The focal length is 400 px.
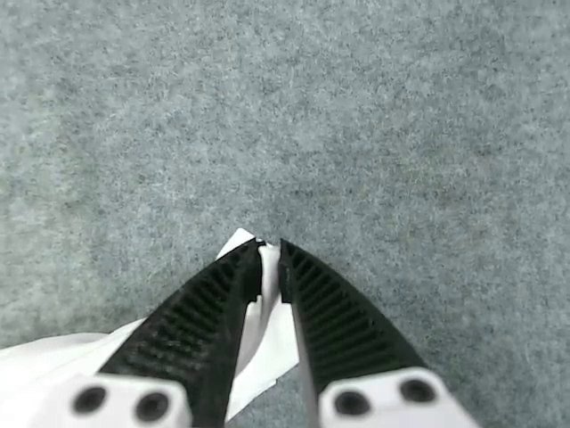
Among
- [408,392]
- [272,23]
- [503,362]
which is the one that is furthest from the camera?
[272,23]

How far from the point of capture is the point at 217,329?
97 mm

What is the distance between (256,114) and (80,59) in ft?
0.31

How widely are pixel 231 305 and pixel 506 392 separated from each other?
140mm

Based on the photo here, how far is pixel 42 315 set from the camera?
0.18 m

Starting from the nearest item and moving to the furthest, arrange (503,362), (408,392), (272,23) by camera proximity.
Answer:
(408,392)
(503,362)
(272,23)

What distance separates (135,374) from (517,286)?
17.0 cm

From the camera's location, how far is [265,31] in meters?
0.20

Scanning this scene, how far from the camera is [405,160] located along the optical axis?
0.19 m

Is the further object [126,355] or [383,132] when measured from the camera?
[383,132]

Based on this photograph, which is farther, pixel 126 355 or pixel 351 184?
pixel 351 184

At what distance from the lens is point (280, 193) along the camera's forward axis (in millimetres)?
191

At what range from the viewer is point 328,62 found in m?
0.20

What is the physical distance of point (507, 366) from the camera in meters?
0.18

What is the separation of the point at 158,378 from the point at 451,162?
0.16 m

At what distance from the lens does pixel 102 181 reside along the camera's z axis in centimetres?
19.3

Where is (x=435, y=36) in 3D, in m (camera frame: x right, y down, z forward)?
(0.079, -0.086, 0.204)

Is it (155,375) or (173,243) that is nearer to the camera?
(155,375)

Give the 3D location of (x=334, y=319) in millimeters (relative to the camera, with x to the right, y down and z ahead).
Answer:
(14, 28, 100)

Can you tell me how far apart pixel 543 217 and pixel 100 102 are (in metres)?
0.22

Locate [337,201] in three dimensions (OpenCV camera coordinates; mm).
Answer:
(28, -3, 190)

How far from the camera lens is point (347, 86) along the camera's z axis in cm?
20.0

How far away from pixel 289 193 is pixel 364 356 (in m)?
0.11
